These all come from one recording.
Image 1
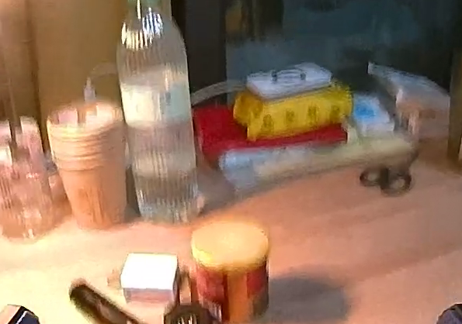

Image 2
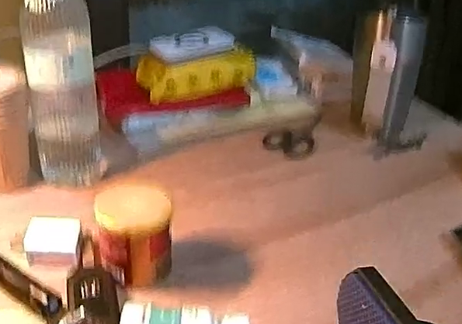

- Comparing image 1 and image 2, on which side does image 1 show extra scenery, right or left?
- left
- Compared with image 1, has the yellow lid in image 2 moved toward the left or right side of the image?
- left
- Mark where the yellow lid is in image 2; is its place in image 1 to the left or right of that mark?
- right
